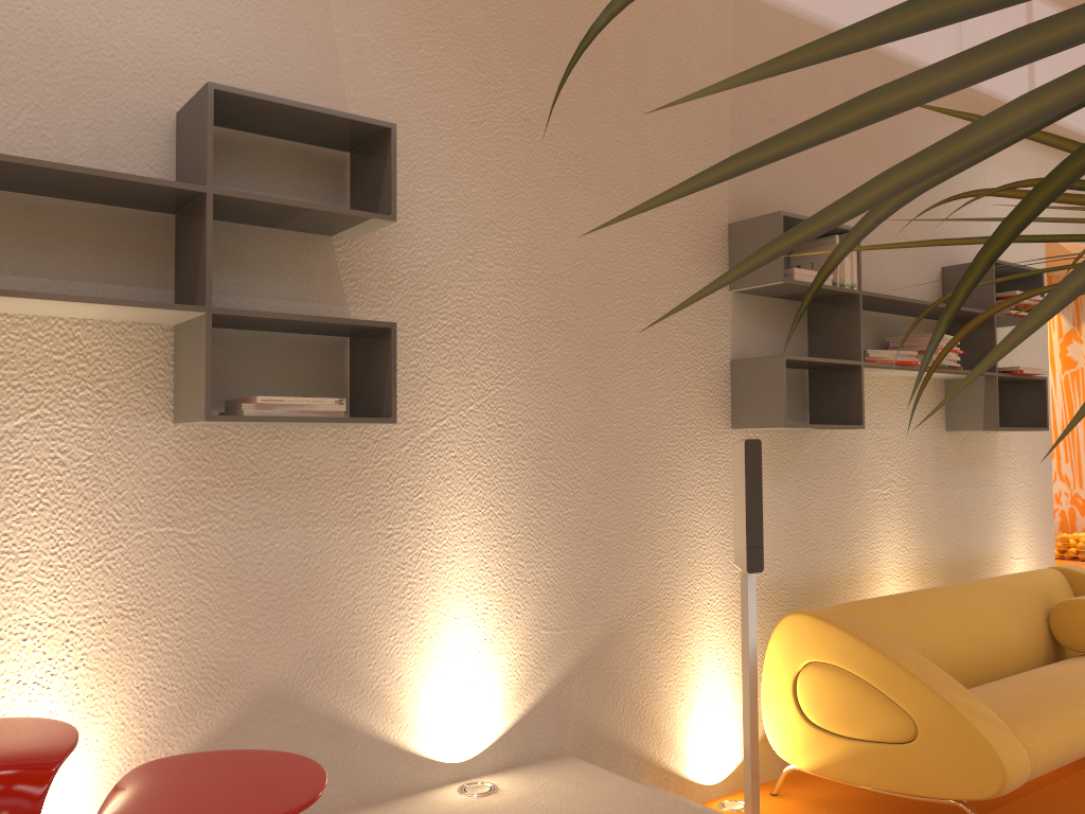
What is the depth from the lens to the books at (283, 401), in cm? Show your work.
Edges: (235, 400), (346, 403)
Actual span parallel to the image plane ≈ 28.3 cm
Span in the image = √((346 − 235)² + (403 − 400)²) = 111 px
Focal length ≈ 940 px
Distance = focal length × actual span / span in the image = 940 × 28.3 / 111 = 239.7 cm
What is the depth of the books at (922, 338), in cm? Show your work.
Edges: (885, 338), (950, 339)
Actual span parallel to the image plane ≈ 28.3 cm
Span in the image = √((950 − 885)² + (339 − 338)²) = 65 px
Distance = focal length × actual span / span in the image = 940 × 28.3 / 65 = 409.3 cm
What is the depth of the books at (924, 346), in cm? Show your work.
Edges: (888, 346), (960, 349)
Actual span parallel to the image plane ≈ 31.3 cm
Span in the image = √((960 − 888)² + (349 − 346)²) = 72 px
Distance = focal length × actual span / span in the image = 940 × 31.3 / 72 = 408.6 cm
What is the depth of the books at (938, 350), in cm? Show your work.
Edges: (890, 348), (961, 350)
Actual span parallel to the image plane ≈ 31.1 cm
Span in the image = √((961 − 890)² + (350 − 348)²) = 71 px
Distance = focal length × actual span / span in the image = 940 × 31.1 / 71 = 411.7 cm
